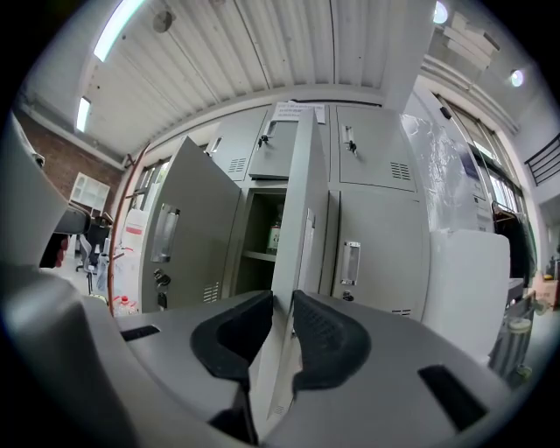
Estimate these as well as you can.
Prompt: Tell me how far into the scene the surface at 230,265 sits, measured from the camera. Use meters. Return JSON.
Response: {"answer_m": 0.403}

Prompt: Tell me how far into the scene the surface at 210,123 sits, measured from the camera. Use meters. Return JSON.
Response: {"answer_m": 1.407}

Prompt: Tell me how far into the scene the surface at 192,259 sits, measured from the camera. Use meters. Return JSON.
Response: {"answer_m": 0.272}

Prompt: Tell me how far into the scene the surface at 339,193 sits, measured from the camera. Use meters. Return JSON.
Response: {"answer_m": 0.363}

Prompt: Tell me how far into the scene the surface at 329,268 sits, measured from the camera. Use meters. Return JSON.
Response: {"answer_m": 0.327}

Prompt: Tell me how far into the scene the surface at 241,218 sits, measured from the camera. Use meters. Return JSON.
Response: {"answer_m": 0.429}

